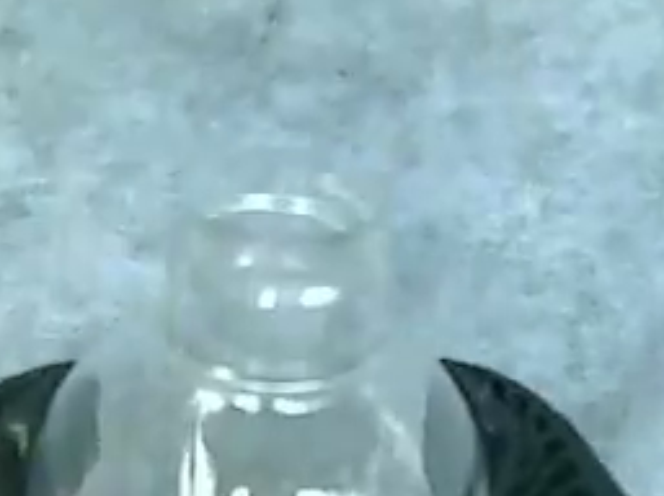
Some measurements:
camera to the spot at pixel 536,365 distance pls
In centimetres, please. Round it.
Depth: 16 centimetres.
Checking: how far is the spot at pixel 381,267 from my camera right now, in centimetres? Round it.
I'd say 15 centimetres.
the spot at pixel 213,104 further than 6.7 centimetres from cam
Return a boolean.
True
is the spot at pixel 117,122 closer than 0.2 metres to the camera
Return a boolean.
True
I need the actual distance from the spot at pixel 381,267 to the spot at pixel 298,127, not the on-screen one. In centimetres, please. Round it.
I get 2 centimetres.
